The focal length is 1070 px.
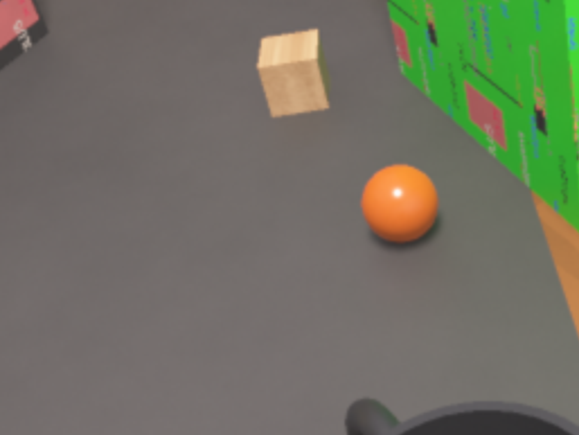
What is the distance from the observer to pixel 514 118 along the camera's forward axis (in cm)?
44.5

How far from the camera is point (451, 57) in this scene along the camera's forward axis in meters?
0.484

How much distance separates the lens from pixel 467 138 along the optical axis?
50.2cm

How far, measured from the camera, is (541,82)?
40.6cm

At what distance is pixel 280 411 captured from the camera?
395 millimetres
